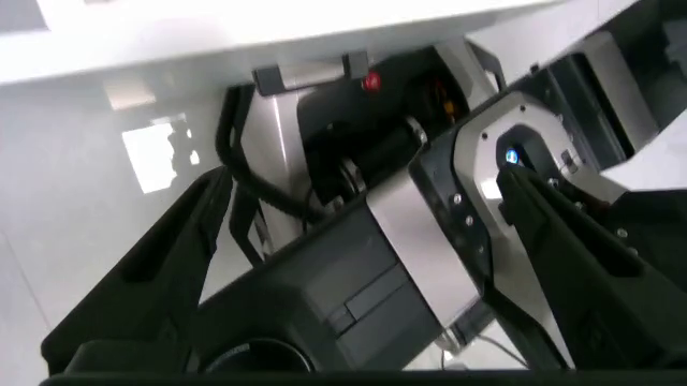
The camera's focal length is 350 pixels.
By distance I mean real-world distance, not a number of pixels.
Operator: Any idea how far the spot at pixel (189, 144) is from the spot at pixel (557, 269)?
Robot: approx. 64.0 centimetres
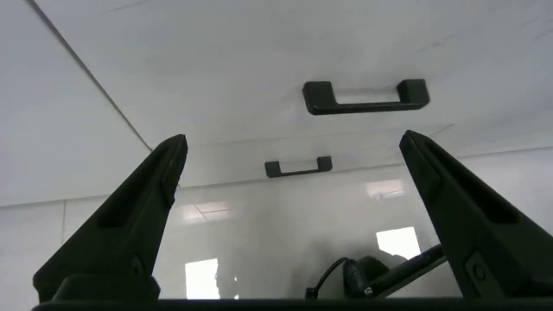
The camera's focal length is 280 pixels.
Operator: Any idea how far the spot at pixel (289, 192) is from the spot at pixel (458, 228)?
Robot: approx. 60.4 centimetres
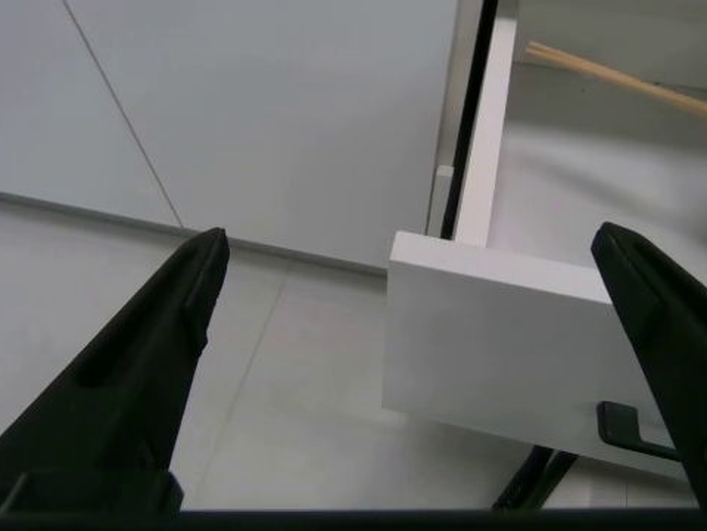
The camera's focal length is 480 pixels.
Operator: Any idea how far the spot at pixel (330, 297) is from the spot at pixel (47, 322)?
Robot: approx. 49.8 centimetres
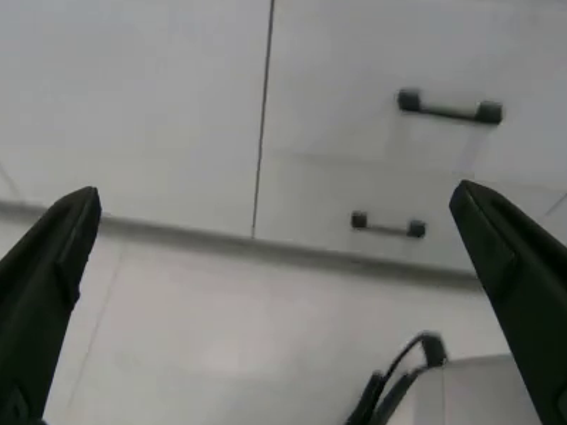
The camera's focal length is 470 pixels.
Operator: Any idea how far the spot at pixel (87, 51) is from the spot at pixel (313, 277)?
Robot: approx. 53.9 centimetres
